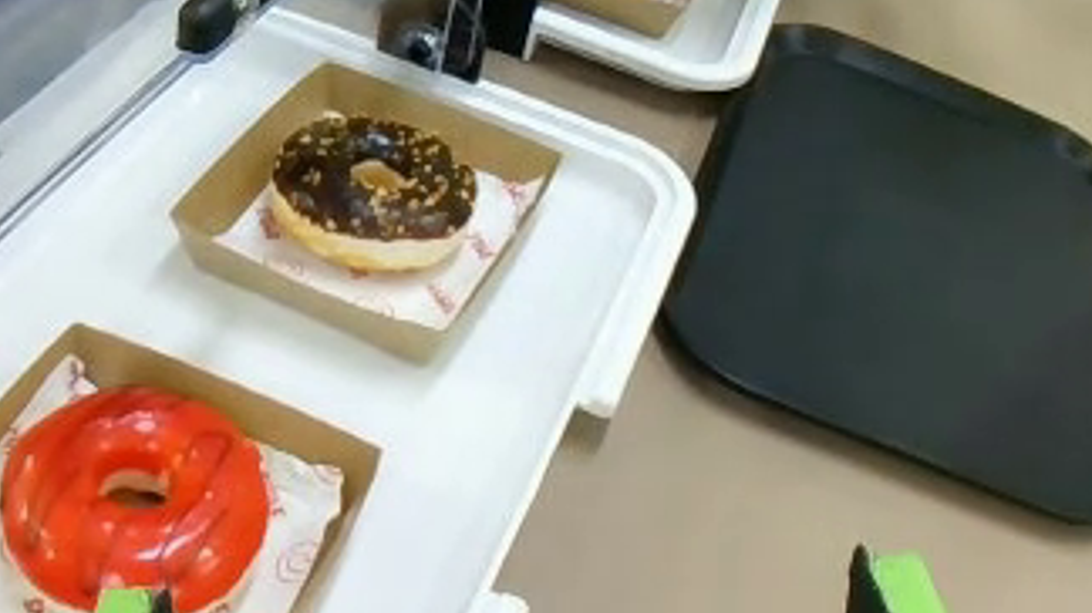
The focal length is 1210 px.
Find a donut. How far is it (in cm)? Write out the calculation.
Position in the image: (133, 490)
Opposite edges: (1, 492), (270, 510)
Span in the image = sqrt((270 - 1)**2 + (510 - 492)**2) = 270 px
Actual span ~ 9.3 cm
Depth = focal length * actual span / span in the image = 1210 * 9.3 / 270 = 41.7 cm
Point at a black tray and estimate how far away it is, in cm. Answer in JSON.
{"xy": [911, 264], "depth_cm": 61.5}
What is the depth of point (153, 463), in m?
0.41
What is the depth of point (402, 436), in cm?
47.6
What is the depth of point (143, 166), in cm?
56.9
